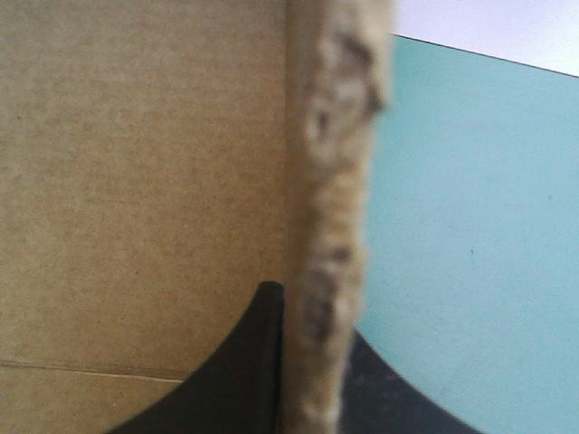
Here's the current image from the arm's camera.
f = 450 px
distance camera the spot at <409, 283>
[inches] It's about 15.5 in away.
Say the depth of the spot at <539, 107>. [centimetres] It's roughly 44.7 cm from the lens.
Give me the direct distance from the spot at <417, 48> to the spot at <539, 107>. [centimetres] 14.1 cm or so.
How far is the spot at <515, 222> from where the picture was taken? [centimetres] 40.2 cm, roughly.
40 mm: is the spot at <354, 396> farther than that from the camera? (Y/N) Y.
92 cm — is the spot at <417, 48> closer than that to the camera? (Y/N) Y.
